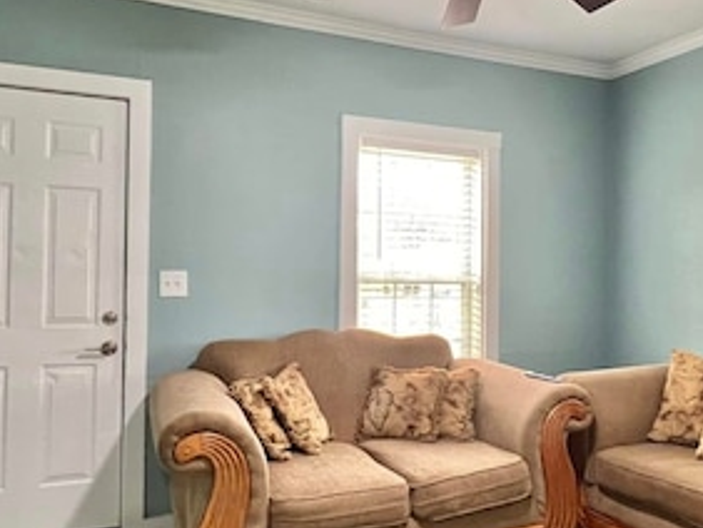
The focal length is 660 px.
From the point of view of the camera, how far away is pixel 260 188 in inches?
136

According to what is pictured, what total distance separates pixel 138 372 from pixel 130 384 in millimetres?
67

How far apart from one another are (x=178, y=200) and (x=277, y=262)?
586 mm

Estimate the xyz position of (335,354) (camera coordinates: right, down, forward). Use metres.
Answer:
(-0.07, 0.46, 3.29)

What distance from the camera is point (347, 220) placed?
357 centimetres

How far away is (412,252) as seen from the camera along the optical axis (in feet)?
12.3

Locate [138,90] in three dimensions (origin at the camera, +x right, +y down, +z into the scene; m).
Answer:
(-1.01, -0.83, 3.24)

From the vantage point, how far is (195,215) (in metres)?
3.33

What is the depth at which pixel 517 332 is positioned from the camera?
397cm

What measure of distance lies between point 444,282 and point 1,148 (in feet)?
7.67

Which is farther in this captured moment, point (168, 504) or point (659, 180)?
point (659, 180)

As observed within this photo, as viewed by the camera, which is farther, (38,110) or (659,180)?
(659,180)

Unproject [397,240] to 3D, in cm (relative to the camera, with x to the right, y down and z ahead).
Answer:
(28, -13, 373)

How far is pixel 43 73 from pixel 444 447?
249cm

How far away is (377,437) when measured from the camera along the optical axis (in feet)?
10.1

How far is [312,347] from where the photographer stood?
329cm

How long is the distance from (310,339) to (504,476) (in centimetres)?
118

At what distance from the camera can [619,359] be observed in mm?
4153

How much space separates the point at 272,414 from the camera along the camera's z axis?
2870 mm

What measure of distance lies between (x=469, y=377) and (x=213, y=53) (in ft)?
6.80

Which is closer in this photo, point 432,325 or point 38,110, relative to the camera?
point 38,110
